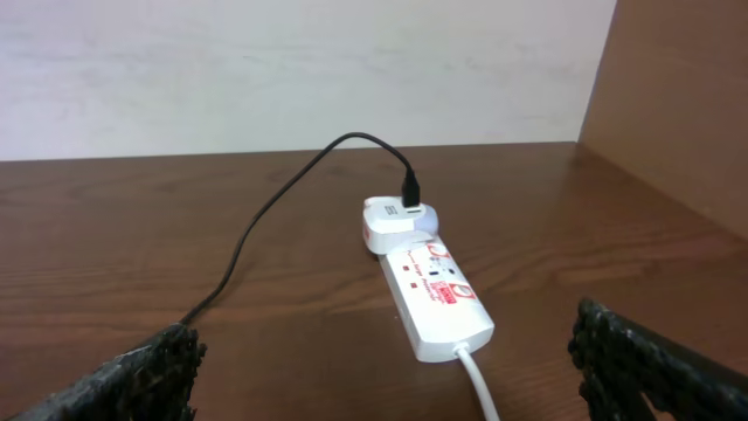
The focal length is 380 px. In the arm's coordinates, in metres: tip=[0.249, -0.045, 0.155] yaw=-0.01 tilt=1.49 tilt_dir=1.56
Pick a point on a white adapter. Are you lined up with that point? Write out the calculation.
White adapter: at (392, 222)
Going straight down, the gripper lands: below the picture
Error right in the picture ≈ 0.024 m
Error up in the picture ≈ 0.227 m
Picture right, in the arm's axes = (cos(yaw), sin(yaw)) = (cos(-0.01), sin(-0.01)) = (1.000, -0.010)
Picture up, in the arm's axes = (-sin(yaw), cos(yaw)) = (0.010, 1.000)
Move = error right × picture right + error up × picture up = 0.024 × (1.000, -0.010) + 0.227 × (0.010, 1.000) = (0.026, 0.227) m
Target = tip + move = (0.249, -0.045) + (0.026, 0.227) = (0.275, 0.182) m
Length of the move = √(0.026² + 0.227²) = 0.228 m
Lined up (within 0.02 m)? 0.228 ≥ 0.02, so no
